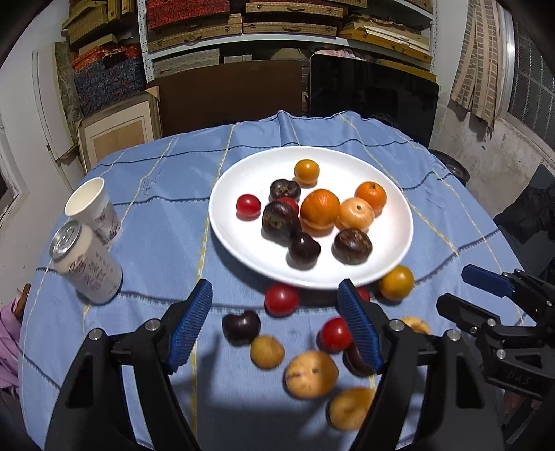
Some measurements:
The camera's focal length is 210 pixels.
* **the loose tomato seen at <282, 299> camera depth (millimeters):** 176
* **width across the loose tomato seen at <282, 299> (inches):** 1.2
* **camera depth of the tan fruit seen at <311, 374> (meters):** 0.126
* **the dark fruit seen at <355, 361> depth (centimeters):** 14.2
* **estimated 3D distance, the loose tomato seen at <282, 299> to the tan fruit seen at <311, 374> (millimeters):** 69
